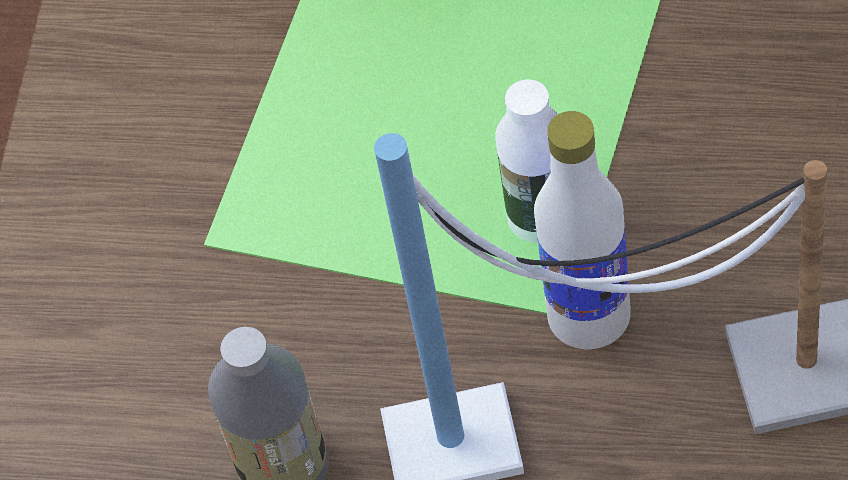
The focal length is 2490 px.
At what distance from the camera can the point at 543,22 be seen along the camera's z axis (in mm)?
1935

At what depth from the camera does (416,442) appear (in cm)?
173.5

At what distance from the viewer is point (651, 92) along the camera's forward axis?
189.1 cm

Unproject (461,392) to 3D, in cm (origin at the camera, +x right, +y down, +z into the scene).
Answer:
(2.6, 10.7, 175.3)

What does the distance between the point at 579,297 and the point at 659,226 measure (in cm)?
13.9

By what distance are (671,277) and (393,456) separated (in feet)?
0.806

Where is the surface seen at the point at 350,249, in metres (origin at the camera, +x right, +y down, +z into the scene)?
(-0.054, 0.007, 1.842)

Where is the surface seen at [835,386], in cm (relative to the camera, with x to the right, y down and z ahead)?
(28.5, 10.1, 172.4)

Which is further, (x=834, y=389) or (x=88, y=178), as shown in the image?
(x=88, y=178)

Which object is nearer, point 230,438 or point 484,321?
point 230,438

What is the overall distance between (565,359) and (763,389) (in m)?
0.144

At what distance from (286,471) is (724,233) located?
373 millimetres

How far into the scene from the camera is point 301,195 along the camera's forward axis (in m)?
1.872

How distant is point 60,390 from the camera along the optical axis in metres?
1.806

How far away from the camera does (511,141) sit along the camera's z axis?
1736 mm

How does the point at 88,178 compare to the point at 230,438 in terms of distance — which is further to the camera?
the point at 88,178

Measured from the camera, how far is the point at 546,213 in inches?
65.23

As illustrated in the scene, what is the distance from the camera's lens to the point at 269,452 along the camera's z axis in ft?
5.473

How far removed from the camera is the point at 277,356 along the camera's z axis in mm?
1640

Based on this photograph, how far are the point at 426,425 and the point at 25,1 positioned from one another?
4.319 ft

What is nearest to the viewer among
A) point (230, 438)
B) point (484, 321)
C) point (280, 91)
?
point (230, 438)

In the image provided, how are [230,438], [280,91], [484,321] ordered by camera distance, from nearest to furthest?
[230,438] < [484,321] < [280,91]

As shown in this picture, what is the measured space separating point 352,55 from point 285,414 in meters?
0.396
